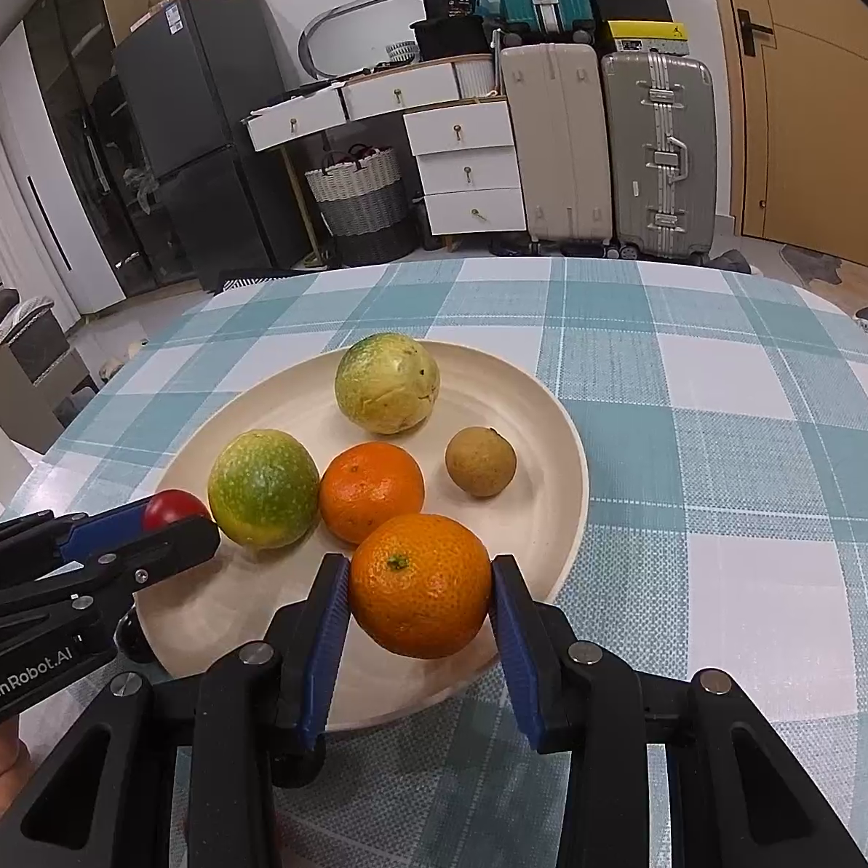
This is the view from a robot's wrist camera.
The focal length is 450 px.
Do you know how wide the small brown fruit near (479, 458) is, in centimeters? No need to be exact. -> About 3 cm.
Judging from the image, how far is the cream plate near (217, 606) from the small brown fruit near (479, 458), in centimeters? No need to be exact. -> About 13 cm.
